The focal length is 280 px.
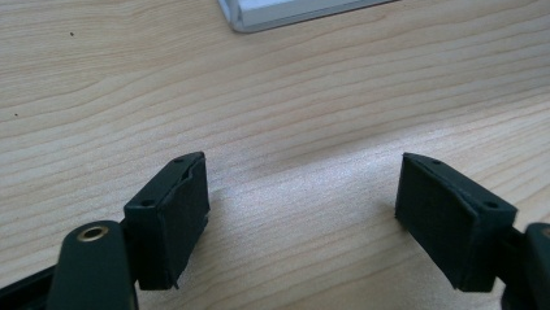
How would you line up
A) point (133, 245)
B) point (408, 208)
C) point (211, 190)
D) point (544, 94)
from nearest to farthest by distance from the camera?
point (133, 245)
point (408, 208)
point (211, 190)
point (544, 94)

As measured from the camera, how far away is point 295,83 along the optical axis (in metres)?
0.135

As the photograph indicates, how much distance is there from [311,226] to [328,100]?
59mm

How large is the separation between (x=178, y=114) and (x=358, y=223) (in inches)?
3.47

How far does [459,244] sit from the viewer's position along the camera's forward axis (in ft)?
0.216

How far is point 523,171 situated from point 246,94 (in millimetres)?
120

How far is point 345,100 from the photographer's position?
0.130 meters

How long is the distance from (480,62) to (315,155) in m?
0.103

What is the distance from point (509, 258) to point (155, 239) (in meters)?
0.077

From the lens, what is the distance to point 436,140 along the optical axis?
120mm

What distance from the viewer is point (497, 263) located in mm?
63

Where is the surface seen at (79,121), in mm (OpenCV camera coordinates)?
(-87, -15, 124)

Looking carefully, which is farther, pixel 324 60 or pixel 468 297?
pixel 324 60

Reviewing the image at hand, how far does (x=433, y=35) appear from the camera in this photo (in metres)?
0.153

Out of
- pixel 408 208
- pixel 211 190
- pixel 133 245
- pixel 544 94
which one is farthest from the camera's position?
pixel 544 94

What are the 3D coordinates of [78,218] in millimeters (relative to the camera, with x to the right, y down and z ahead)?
(-72, 23, 102)

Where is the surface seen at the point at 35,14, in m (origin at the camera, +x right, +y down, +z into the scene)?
(-0.138, -0.081, 0.161)

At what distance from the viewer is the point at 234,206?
10.5 centimetres

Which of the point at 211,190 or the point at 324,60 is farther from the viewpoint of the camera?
the point at 324,60

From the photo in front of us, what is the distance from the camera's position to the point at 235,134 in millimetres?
121

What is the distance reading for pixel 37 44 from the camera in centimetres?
14.8

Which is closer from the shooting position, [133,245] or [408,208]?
[133,245]

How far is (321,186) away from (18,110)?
0.140 m
